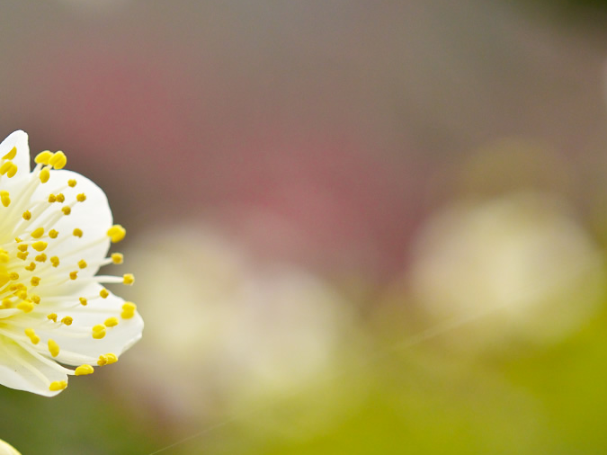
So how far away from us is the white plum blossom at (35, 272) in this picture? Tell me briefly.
Approximately 13.5 cm.

